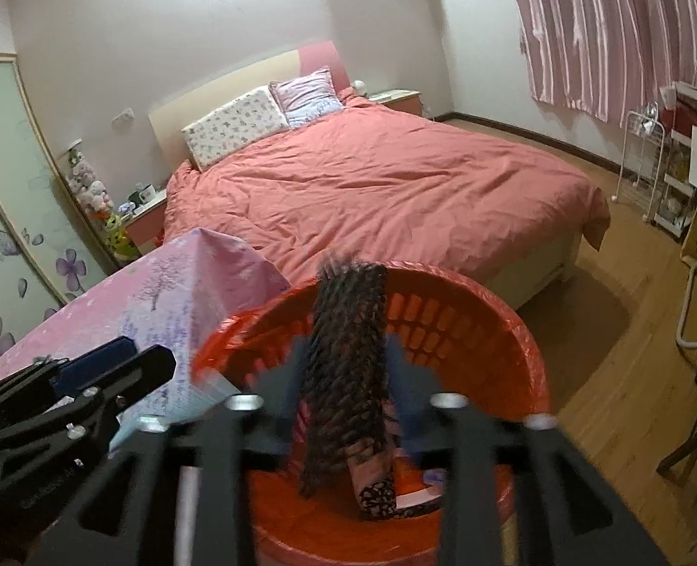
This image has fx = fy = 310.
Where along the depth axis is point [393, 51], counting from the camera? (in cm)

Roughly 207.8 cm.

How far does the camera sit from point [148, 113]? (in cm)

Roughly 162.7 cm.

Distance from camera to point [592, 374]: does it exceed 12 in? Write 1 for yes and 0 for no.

1

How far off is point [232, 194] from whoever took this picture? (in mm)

Roughly 1272 mm.

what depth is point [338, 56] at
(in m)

Roughly 1.890 m.

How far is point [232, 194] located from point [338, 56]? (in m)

Roughly 1.519 m.

